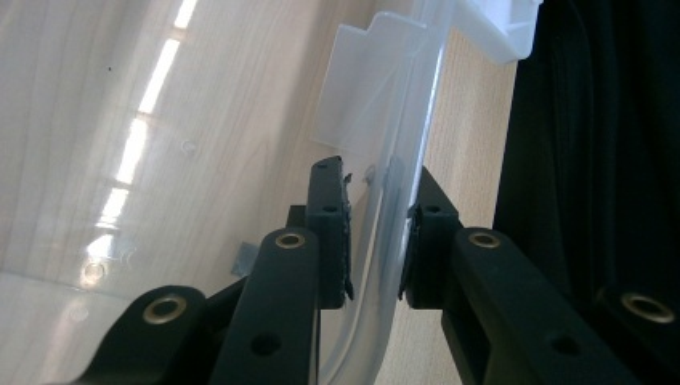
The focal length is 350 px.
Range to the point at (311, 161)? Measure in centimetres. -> Approx. 17.1 cm.
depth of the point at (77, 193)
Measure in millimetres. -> Approx. 152 mm.
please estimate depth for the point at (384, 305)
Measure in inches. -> Approx. 2.7 in.
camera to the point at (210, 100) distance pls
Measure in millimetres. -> Approx. 167 mm.
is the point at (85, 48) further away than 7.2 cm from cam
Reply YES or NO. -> YES.
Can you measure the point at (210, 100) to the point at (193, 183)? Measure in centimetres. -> Approx. 4.1 cm.
